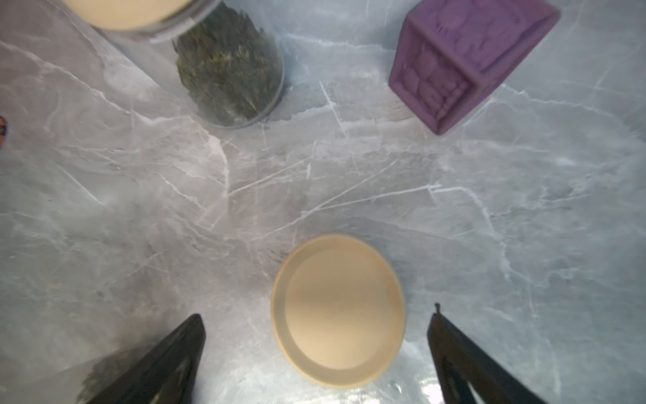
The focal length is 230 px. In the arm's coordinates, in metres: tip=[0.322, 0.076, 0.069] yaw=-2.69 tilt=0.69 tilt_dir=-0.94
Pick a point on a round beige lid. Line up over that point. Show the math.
Round beige lid: pixel (337, 298)
Going straight down, the gripper lands at: (327, 302)
Gap right in the image ≈ 0.007 m
Gap up in the image ≈ 0.002 m
Image right, in the arm's axes = (cos(yaw), sin(yaw)) = (cos(-2.69), sin(-2.69)) = (-0.900, -0.436)
Image up, in the arm's axes = (-sin(yaw), cos(yaw)) = (0.436, -0.900)
Move = gap right · image right + gap up · image up = 0.007 · (-0.900, -0.436) + 0.002 · (0.436, -0.900) = (-0.005, -0.005) m
Goal = tip + move = (0.322, 0.076) + (-0.005, -0.005) = (0.317, 0.071) m
Length of the move = √((-0.005)² + (-0.005)²) = 0.007 m
Already lined up (within 0.02 m)? 0.007 < 0.02, so yes
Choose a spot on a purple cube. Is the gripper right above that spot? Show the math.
Purple cube: pixel (465, 41)
Going straight down, the gripper lands at: (327, 302)
Gap right in the image ≈ 0.077 m
Gap up in the image ≈ 0.131 m
Image right, in the arm's axes = (cos(yaw), sin(yaw)) = (cos(-2.69), sin(-2.69)) = (-0.900, -0.436)
Image up, in the arm's axes = (-sin(yaw), cos(yaw)) = (0.436, -0.900)
Move = gap right · image right + gap up · image up = 0.077 · (-0.900, -0.436) + 0.131 · (0.436, -0.900) = (-0.012, -0.151) m
Goal = tip + move = (0.322, 0.076) + (-0.012, -0.151) = (0.310, -0.075) m
Length of the move = √((-0.012)² + (-0.151)²) = 0.151 m
Lined up (within 0.02 m)? 0.151 ≥ 0.02, so no
